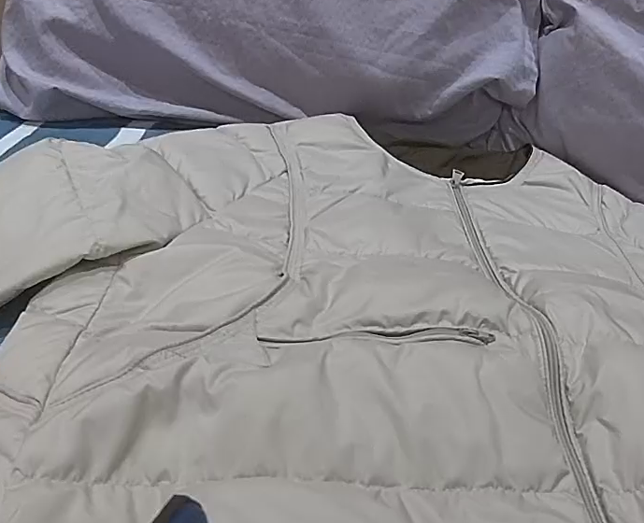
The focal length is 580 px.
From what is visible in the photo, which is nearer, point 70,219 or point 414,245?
point 70,219

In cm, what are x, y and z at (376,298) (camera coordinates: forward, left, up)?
(32.2, -3.0, -2.1)

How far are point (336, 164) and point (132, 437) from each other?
0.33 meters

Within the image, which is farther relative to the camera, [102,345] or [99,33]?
[99,33]

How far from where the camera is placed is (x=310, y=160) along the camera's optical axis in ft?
1.67

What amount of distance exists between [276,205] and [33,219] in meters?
0.18

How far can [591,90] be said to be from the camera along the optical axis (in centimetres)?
54.7

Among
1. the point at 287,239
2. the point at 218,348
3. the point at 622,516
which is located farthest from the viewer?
the point at 287,239

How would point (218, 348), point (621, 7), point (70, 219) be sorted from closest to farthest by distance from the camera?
point (218, 348)
point (70, 219)
point (621, 7)

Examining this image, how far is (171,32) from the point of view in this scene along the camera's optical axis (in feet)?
1.80

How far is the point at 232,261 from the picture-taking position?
35.3cm

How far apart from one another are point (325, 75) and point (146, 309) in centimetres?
34.3

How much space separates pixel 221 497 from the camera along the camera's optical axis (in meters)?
0.21

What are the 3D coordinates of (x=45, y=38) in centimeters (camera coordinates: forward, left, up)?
(55.2, 31.6, 25.0)

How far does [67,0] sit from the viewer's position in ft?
1.79

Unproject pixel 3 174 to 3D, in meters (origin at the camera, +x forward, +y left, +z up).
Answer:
(0.399, 0.253, 0.075)

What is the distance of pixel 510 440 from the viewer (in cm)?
24.3

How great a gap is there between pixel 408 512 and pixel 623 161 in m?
0.51

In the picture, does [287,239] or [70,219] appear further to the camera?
[287,239]

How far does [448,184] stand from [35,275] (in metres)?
0.37

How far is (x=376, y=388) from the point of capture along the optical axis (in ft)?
0.85

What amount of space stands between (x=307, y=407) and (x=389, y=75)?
41.5cm

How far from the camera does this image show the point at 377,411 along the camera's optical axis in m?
0.25
